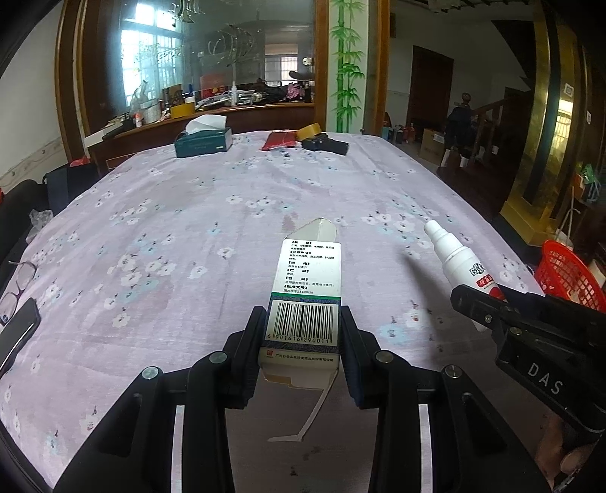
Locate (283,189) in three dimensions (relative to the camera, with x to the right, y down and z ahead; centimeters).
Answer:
(-2.9, -10.0, 35.8)

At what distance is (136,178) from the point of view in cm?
44.1

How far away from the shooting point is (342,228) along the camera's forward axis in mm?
275

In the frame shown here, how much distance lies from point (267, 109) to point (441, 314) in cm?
90.5

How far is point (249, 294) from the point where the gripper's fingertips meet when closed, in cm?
8.2

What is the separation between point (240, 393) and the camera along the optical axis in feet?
0.215

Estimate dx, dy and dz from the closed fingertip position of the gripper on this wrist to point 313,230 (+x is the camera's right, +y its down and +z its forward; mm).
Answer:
(8, -49, 18)

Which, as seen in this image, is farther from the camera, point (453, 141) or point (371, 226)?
point (453, 141)

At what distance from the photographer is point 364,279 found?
0.212m

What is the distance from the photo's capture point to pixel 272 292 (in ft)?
0.372

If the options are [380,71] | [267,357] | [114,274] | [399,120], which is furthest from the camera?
[399,120]

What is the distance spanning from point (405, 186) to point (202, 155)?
1.591 feet

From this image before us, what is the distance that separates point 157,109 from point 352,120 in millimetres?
943

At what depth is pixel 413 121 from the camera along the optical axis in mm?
3674

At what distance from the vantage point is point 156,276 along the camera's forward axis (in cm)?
21.2

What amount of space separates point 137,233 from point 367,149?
55.7 centimetres

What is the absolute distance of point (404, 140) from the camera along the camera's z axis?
369.9 centimetres

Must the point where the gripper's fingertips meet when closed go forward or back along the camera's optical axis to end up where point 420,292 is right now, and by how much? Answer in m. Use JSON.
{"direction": "forward", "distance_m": 0.067}

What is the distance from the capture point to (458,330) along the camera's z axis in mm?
161

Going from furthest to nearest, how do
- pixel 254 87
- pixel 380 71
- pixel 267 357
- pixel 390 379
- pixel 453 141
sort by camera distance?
1. pixel 453 141
2. pixel 254 87
3. pixel 380 71
4. pixel 267 357
5. pixel 390 379

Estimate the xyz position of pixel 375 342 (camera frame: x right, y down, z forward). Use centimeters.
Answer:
(3.1, 3.7, 8.8)

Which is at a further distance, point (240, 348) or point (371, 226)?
point (371, 226)

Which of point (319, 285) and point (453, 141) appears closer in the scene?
point (319, 285)

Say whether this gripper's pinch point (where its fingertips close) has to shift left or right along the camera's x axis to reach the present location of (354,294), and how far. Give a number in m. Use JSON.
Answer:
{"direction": "right", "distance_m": 0.047}

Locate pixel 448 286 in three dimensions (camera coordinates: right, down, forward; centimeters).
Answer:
(14.8, 3.5, 20.0)

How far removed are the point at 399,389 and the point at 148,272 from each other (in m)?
0.252

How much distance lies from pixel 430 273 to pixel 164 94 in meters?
1.255
